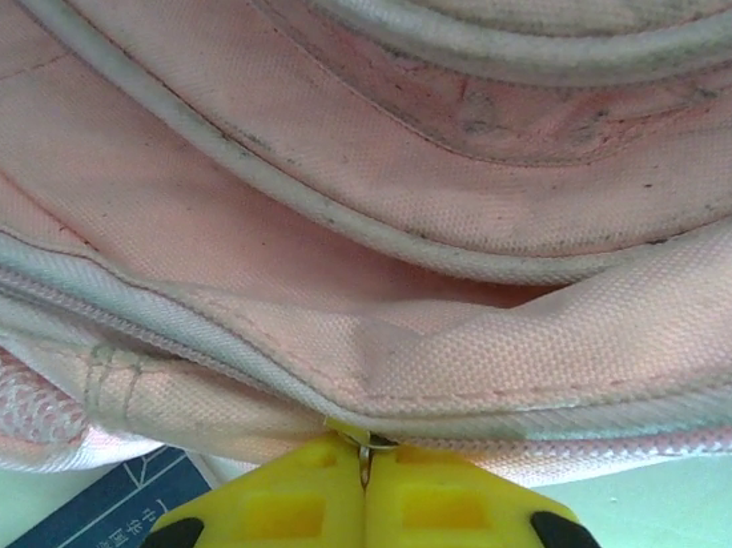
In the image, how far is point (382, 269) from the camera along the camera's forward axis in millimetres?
118

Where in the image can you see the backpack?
(358,213)

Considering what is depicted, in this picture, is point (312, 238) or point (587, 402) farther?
point (312, 238)

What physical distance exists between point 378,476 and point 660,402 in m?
0.04

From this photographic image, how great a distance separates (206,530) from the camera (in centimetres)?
6.1

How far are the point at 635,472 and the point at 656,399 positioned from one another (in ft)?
0.46

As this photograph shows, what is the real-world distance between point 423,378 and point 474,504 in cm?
1.9

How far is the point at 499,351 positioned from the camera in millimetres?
81

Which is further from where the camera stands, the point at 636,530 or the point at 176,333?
the point at 636,530

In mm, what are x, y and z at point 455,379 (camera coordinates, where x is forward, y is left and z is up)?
(79, -13, -16)

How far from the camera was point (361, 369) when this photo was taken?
0.283 ft

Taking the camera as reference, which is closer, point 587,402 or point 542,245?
point 587,402

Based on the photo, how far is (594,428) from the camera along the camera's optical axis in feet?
0.25

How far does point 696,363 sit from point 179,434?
0.293 feet

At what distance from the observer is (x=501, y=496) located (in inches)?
2.70

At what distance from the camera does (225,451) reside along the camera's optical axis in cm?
10.0

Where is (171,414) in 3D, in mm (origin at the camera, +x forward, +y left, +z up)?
(99, 37, -27)

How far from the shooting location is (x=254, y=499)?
0.228 ft
